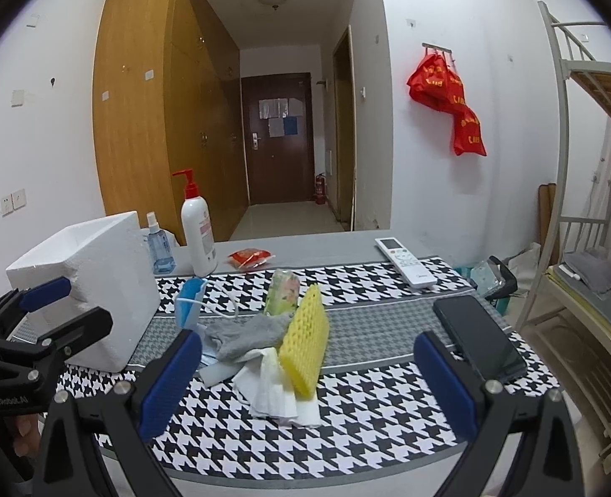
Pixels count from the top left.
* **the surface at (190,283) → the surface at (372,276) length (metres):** 0.3
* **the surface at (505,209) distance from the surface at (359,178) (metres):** 1.2
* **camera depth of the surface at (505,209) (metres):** 1.4
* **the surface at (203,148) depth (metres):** 1.9
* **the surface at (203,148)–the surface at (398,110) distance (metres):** 1.5
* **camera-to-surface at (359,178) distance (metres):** 2.0
